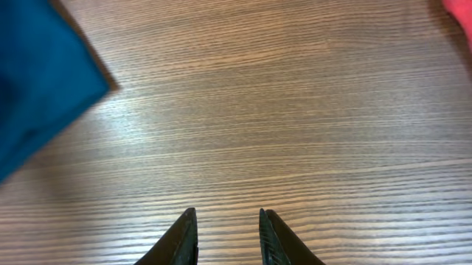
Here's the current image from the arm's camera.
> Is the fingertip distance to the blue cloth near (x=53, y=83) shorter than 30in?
Yes
